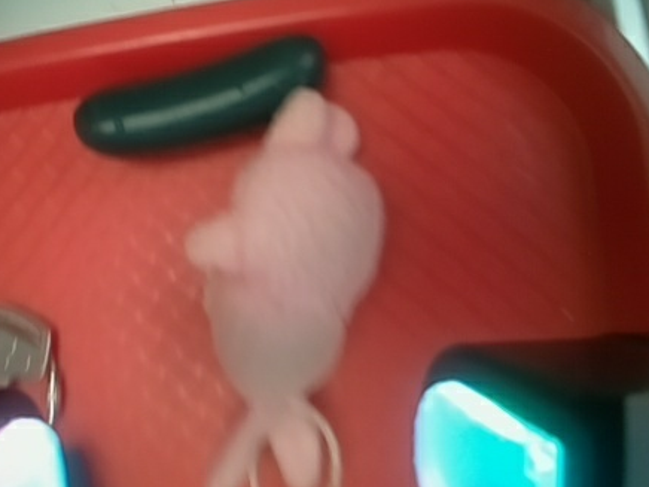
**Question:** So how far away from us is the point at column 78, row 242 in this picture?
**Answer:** 14.6cm

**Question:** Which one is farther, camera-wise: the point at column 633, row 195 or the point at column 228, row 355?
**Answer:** The point at column 633, row 195

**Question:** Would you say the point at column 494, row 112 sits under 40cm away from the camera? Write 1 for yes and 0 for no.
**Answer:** 1

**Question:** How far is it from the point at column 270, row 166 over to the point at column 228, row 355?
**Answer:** 4.7cm

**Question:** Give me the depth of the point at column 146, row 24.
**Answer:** 13.4cm

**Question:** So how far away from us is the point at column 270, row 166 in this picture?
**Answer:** 11.9cm

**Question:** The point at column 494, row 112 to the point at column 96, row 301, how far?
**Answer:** 13.5cm

